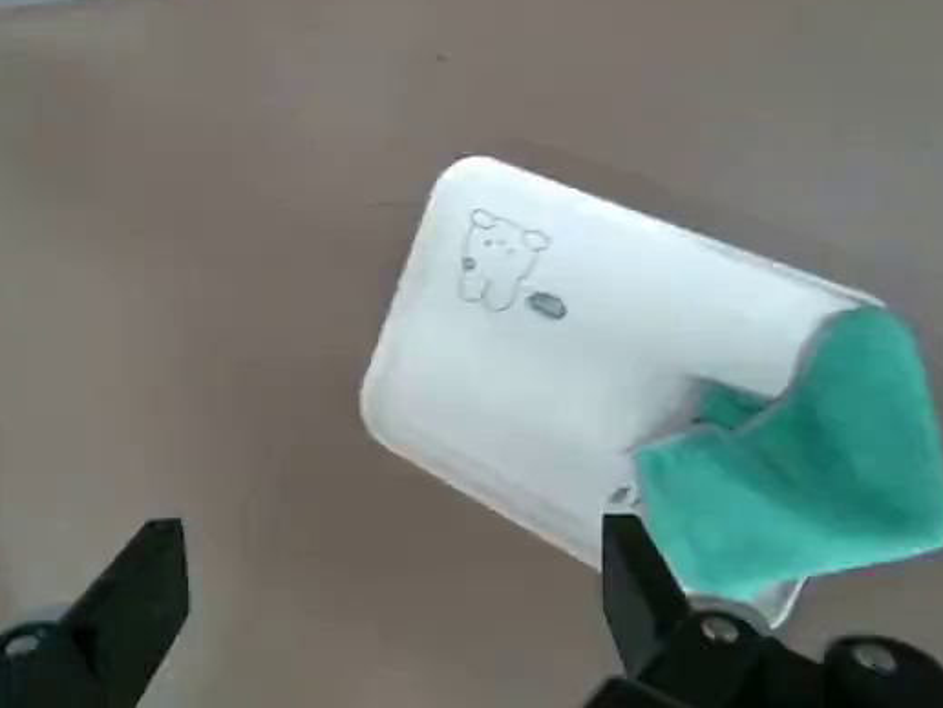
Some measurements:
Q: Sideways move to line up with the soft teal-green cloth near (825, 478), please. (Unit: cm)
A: Right 21.8 cm.
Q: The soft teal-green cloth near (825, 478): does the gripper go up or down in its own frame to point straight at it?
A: Down.
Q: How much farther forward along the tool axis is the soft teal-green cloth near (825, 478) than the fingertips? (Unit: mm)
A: 220 mm.
